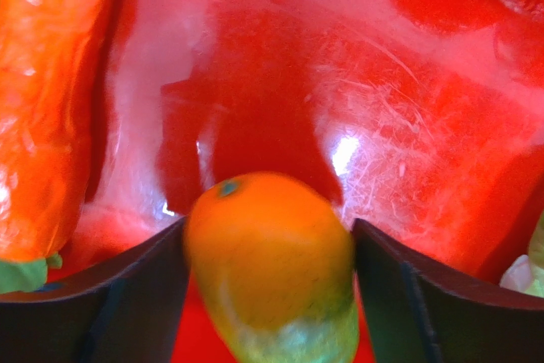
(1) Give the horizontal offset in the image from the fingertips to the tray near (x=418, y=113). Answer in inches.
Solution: right: 2.5 inches
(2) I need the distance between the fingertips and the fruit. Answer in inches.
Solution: roughly 1.5 inches
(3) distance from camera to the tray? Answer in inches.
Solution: roughly 5.8 inches
